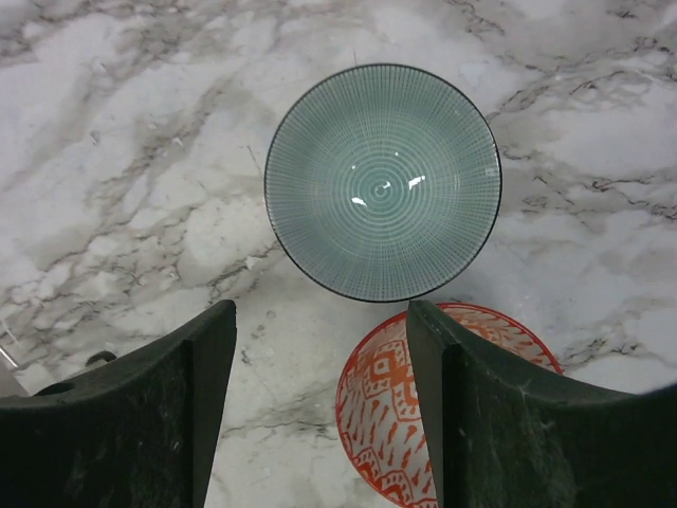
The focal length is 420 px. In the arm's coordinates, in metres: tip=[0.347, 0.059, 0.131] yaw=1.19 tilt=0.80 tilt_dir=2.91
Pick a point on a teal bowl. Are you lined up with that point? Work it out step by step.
Teal bowl: at (383, 181)
Going straight down, the gripper lands at: (343, 280)
Offset right in the picture ≈ 0.018 m
Offset up in the picture ≈ 0.054 m
Picture right, in the arm's axes = (cos(yaw), sin(yaw)) = (cos(1.19), sin(1.19)) = (0.372, 0.928)
Picture up, in the arm's axes = (-sin(yaw), cos(yaw)) = (-0.928, 0.372)
Move = offset right · picture right + offset up · picture up = 0.018 · (0.372, 0.928) + 0.054 · (-0.928, 0.372) = (-0.043, 0.037) m
New position = tip + move = (0.347, 0.059) + (-0.043, 0.037) = (0.304, 0.096) m
Distance to move = √((-0.043)² + 0.037²) = 0.057 m
Lined up (within 0.02 m)? 0.057 ≥ 0.02, so no
